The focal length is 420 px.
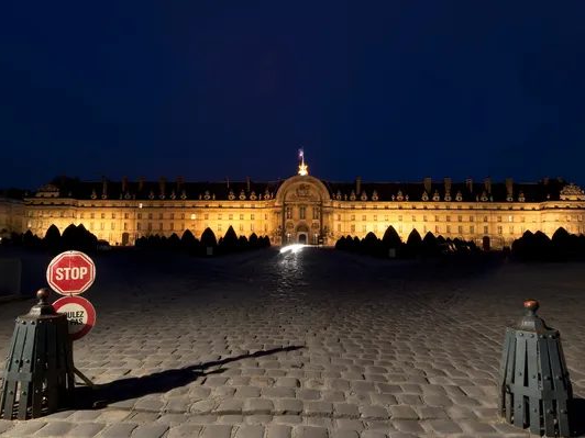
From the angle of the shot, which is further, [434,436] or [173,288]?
[173,288]

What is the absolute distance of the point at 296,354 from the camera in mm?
6772

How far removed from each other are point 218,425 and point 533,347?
3127 mm

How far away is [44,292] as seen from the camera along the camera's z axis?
4411 mm

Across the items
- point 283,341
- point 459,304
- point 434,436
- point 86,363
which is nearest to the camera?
point 434,436

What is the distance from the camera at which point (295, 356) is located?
663cm

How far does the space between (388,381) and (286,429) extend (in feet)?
6.41

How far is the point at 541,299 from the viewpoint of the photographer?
1291cm

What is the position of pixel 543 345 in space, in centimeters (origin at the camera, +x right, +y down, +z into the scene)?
(236, 119, 396)

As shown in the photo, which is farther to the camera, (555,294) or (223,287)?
(223,287)

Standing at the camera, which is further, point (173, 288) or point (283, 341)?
point (173, 288)

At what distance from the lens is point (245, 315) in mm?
10234

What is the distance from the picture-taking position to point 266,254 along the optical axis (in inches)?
1871

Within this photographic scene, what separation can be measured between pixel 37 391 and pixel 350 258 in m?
36.0

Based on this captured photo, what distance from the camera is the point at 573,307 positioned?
11.3m

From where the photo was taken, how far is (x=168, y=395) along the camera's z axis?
4.88 meters

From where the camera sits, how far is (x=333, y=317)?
10043 mm

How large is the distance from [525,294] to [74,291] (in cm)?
1371

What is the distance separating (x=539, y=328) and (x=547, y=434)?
941 millimetres

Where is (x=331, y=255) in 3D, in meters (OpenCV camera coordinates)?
(4.18, 3.93, 45.02)

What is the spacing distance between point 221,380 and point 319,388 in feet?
4.19

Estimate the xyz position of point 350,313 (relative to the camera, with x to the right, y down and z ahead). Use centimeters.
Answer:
(146, 241, 1065)

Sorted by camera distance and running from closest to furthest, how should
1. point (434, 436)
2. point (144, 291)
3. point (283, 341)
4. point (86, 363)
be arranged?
1. point (434, 436)
2. point (86, 363)
3. point (283, 341)
4. point (144, 291)
